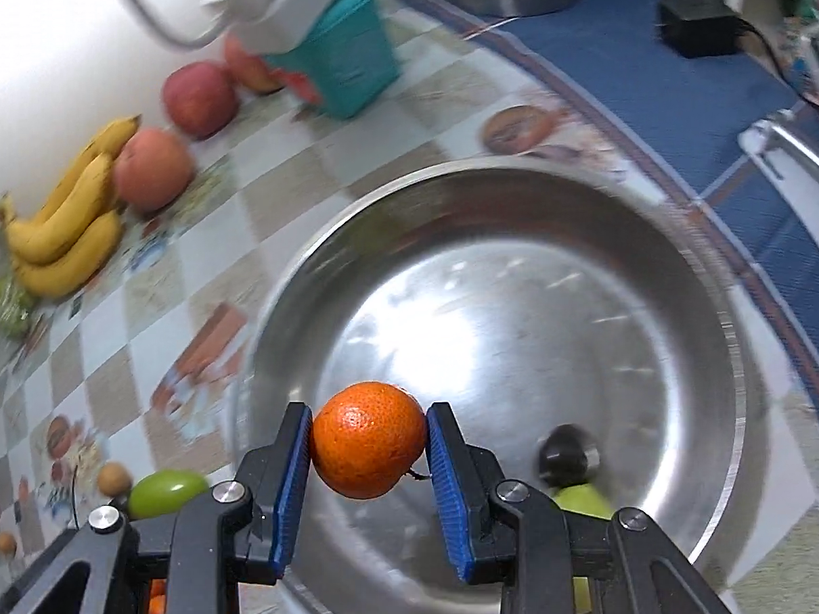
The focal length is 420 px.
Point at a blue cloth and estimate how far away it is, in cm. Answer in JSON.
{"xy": [679, 113], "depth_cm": 19.3}
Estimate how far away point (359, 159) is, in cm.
26.9
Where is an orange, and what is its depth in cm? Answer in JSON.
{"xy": [367, 436], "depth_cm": 10.6}
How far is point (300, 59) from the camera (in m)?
0.239
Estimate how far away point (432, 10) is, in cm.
31.8
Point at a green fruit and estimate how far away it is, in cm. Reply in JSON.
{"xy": [164, 491], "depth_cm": 19.6}
